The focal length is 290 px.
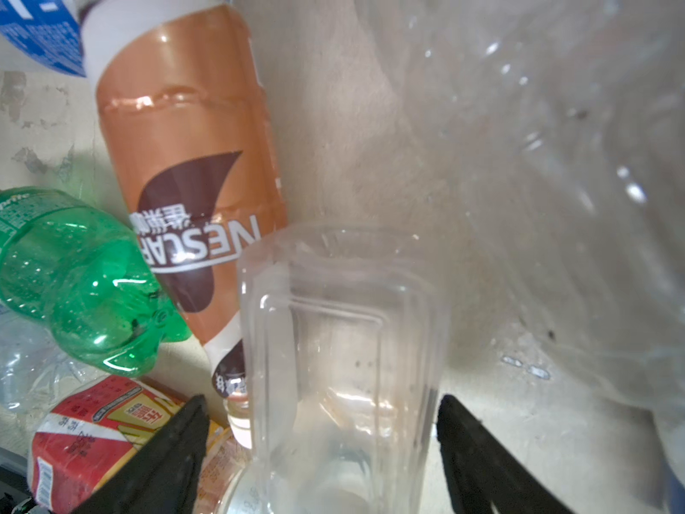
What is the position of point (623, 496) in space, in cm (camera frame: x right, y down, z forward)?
(10.5, 8.4, 11.7)

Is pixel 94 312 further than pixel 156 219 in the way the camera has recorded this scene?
Yes

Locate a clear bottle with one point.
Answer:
[340, 339]

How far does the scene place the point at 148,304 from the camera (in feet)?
0.41

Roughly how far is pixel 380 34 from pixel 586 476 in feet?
0.59

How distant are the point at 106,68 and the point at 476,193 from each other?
0.412 ft

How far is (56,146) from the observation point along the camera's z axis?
18.1cm

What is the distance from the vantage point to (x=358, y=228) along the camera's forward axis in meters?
0.13

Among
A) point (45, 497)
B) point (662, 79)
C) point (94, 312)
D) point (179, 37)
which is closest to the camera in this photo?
point (179, 37)

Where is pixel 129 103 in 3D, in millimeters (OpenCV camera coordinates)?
(-60, -41, 77)

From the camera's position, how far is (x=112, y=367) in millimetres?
123

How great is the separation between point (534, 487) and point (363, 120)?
118 mm

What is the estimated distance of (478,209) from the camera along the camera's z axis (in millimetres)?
114

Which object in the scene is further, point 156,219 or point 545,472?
point 545,472

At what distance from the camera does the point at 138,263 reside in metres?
0.13

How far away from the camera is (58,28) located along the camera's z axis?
9.8cm

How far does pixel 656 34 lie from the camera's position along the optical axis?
0.302 ft

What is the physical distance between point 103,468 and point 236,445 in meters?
0.06
